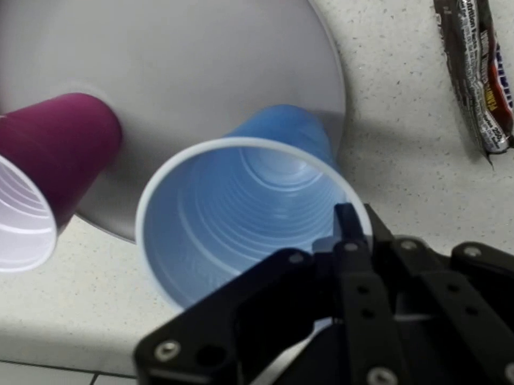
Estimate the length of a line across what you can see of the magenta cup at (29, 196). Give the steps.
Physical span ≈ 10.2 cm
Edges: (29, 106), (29, 269)
Span in the image = 269 - 106 = 163 px
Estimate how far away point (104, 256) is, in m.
0.390
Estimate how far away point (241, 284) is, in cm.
10.6
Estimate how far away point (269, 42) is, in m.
0.273
